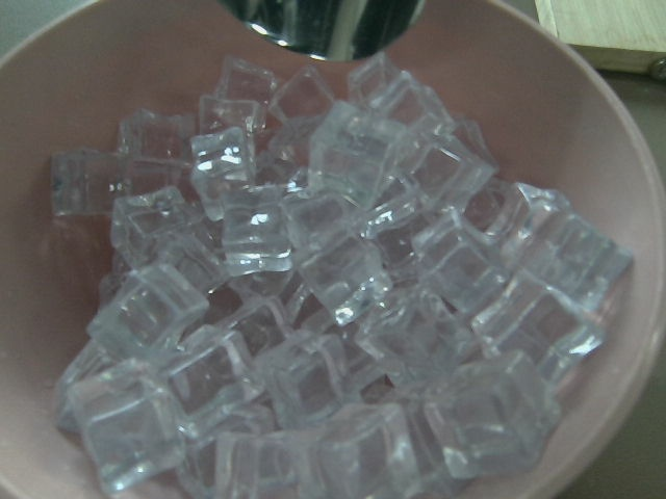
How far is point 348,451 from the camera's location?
11.5 cm

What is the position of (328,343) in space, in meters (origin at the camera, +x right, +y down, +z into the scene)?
(-0.002, 0.029, 0.151)

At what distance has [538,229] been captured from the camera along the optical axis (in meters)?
0.152

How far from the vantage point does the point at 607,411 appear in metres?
0.104

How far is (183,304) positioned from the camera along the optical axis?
0.483ft

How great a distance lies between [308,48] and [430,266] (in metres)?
0.078

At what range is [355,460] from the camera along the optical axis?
0.114m

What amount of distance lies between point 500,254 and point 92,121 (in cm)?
16.0

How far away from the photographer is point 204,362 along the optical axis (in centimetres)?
13.6

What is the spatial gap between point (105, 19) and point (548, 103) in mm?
162

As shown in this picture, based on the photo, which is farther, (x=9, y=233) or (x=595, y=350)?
(x=9, y=233)

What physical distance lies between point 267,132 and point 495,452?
156 millimetres

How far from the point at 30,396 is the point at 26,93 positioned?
0.335ft

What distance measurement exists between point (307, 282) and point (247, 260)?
0.077 feet

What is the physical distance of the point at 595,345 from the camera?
128mm

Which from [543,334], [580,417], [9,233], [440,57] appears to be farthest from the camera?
[440,57]

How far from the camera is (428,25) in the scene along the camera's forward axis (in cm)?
18.3

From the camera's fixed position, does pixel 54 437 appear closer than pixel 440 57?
Yes

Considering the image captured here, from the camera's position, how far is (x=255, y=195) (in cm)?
17.7

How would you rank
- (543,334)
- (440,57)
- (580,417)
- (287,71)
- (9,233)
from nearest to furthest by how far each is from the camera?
(580,417), (543,334), (9,233), (440,57), (287,71)

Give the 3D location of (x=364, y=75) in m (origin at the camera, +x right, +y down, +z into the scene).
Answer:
(0.013, -0.073, 0.199)

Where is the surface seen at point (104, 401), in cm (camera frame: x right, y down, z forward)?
(-5.9, 3.8, 12.4)

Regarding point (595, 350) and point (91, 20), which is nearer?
point (595, 350)
